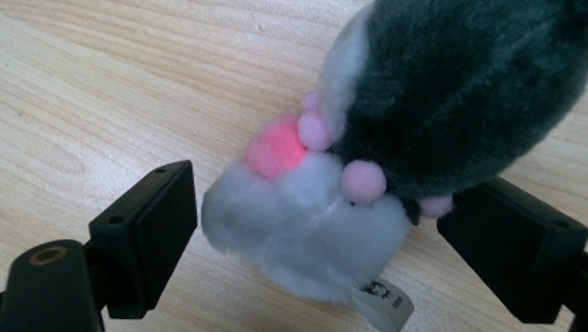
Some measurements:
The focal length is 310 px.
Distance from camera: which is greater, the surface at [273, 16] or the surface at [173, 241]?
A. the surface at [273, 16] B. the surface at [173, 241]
A.

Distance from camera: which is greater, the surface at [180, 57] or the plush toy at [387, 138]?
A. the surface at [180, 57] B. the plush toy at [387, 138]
A.

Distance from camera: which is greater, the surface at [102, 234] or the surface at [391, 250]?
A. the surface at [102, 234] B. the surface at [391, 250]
B.

